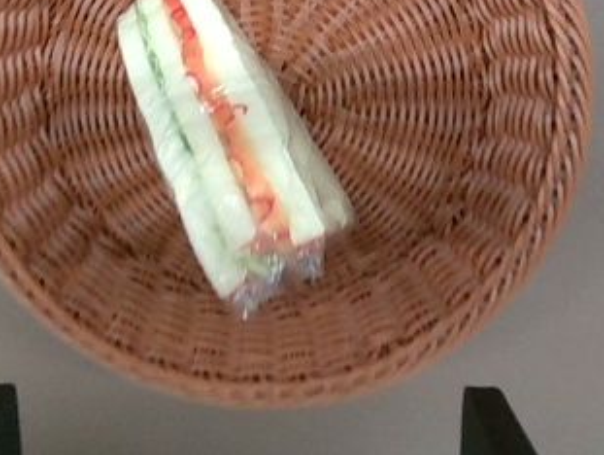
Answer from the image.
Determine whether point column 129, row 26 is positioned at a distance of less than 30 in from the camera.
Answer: Yep.
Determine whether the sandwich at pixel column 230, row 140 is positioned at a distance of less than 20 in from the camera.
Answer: Yep.
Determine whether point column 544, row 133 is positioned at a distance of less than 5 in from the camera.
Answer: Nope.
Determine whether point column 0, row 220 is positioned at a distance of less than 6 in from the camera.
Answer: Nope.
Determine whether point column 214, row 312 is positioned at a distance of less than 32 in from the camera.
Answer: Yep.
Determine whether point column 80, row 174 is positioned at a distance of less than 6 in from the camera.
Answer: Nope.
